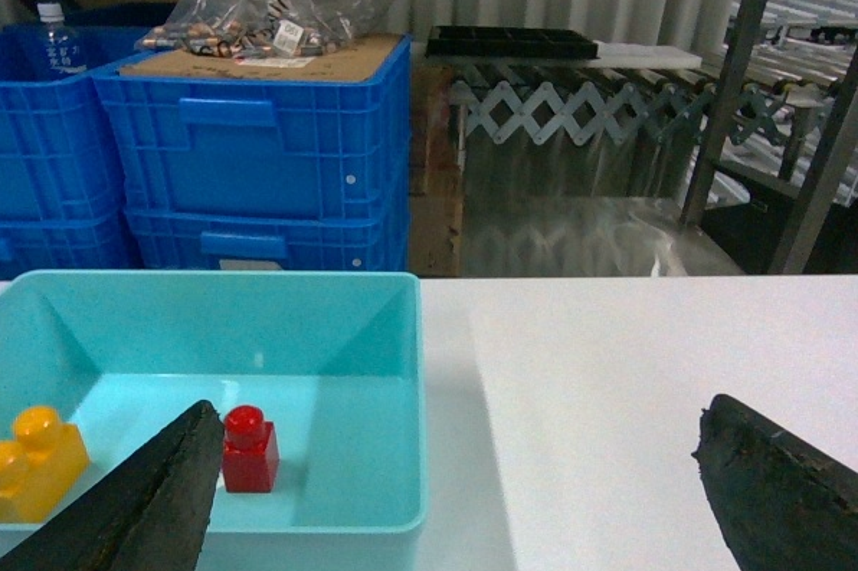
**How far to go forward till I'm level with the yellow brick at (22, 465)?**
0.163 meters

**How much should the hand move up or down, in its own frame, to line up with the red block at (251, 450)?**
0.207 meters down

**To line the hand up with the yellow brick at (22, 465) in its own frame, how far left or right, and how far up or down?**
0.238 meters left, then 0.194 meters down

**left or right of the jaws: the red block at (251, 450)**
Left

